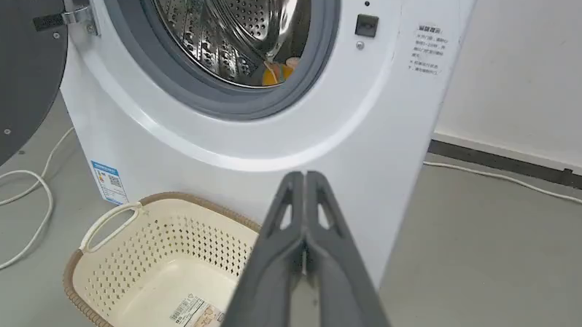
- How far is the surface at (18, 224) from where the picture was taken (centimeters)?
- 78cm
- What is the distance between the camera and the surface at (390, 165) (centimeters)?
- 45cm
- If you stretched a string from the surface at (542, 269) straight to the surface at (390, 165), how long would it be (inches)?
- 21in
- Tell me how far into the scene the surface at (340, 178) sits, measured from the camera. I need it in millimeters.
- 493mm
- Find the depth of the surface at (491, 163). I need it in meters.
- 0.96m
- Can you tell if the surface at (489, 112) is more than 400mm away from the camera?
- Yes
